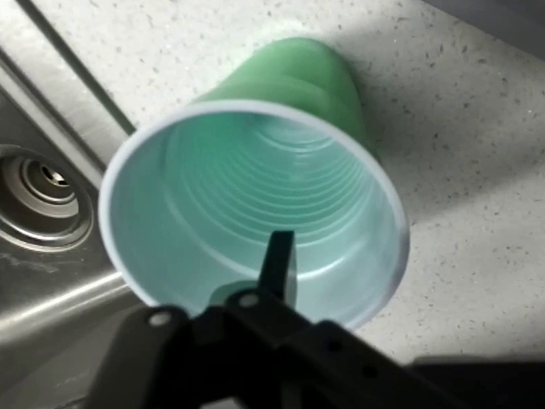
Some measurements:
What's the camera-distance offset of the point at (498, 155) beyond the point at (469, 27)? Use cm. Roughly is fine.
3 centimeters

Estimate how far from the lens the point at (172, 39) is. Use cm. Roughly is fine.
24 centimeters

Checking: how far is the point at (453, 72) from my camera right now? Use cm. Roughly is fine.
23 centimeters

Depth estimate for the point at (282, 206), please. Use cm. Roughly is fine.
23 centimeters

